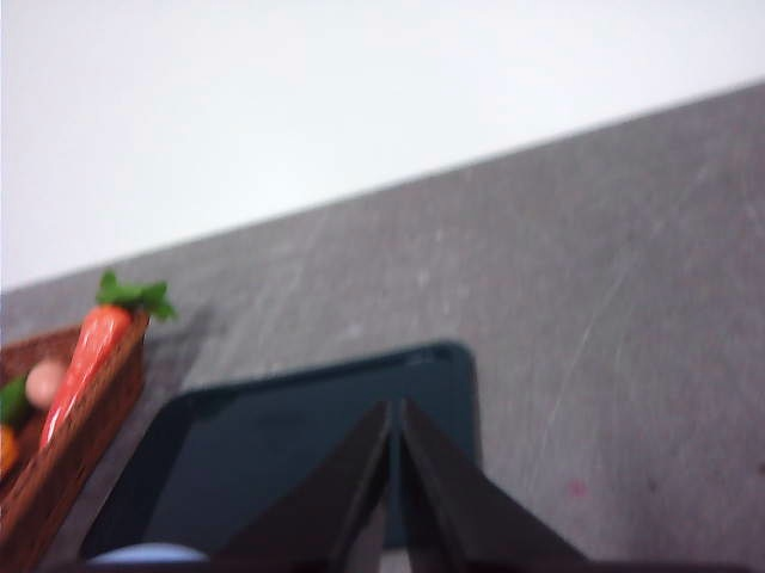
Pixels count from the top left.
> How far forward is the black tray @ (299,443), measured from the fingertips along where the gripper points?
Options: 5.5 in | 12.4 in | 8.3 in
8.3 in
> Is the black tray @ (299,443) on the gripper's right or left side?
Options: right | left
left
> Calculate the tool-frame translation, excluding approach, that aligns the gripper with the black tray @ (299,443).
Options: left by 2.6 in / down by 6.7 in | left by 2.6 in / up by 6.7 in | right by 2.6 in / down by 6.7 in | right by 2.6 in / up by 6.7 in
left by 2.6 in / down by 6.7 in
